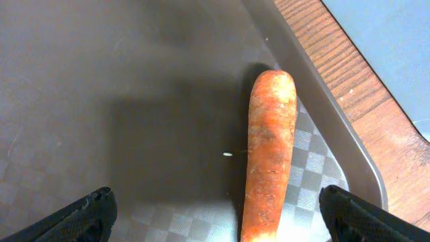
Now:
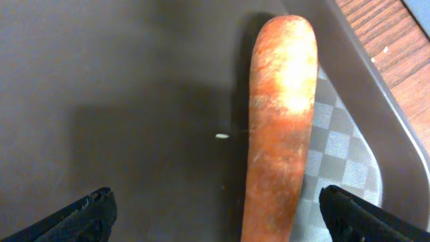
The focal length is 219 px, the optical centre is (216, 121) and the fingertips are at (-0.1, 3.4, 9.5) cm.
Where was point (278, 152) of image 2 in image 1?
[268, 167]
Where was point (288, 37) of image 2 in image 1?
[275, 86]
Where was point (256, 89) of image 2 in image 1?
[253, 122]
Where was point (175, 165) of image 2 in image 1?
[192, 174]
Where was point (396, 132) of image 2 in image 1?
[356, 154]
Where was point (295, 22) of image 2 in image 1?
[280, 76]
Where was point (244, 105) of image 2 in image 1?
[244, 132]
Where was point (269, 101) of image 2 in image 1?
[261, 130]
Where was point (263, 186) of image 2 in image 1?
[257, 190]
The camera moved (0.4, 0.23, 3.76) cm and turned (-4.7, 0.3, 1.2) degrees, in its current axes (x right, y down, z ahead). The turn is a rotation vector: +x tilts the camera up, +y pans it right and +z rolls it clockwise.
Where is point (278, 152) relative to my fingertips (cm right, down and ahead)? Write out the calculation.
In image 1: (268, 167)
Lens distortion: small
Corrected for the turn = (268, 167) rotated by (4.7, -0.3, -1.2) degrees = (267, 147)
Disparity in x = 267 - 278 = -11 px
Pixels from centre = 267 - 216 = 51 px
Depth = (focal length * move right - pixels from centre * move ahead) / disparity = (219 * 0.4 - 51 * 3.76) / (-11) = (87.6 - 191.76) / (-11) = -104.16 / (-11) = 9.5 cm
Right of the camera = (x - centre x) * depth / focal length = (278 - 216) * 9.5 / 219 = 2.7 cm
Down from the camera = (y - centre y) * depth / focal length = (152 - 121) * 9.5 / 219 = 1.3 cm
Offset = (right, down, depth) - fingertips = (2.7, 1.3, 9.5) - (-0.1, 3.4, 9.5) = (2.8, -2.1, 0.0) cm
Would the fingertips close on that exact spot? no
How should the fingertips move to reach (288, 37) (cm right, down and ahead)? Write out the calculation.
In image 1: (275, 86)
Lens distortion: small
Corrected for the turn = (275, 86) rotated by (4.7, -0.3, -1.2) degrees = (274, 66)
Disparity in y = 66 - 37 = 29 px
Pixels from centre = 66 - 121 = -55 px
Depth = (focal length * move down - pixels from centre * move ahead) / disparity = (219 * 0.23 - (-55) * 3.76) / 29 = (50.37 - (-206.8)) / 29 = 257.17 / 29 = 8.9 cm
Right of the camera = (x - centre x) * depth / focal length = (288 - 216) * 8.9 / 219 = 2.9 cm
Down from the camera = (y - centre y) * depth / focal length = (37 - 121) * 8.9 / 219 = -3.4 cm
Offset = (right, down, depth) - fingertips = (2.9, -3.4, 8.9) - (-0.1, 3.4, 9.5) = (3.0, -6.8, -0.6) cm
Would the fingertips close on that exact spot? no
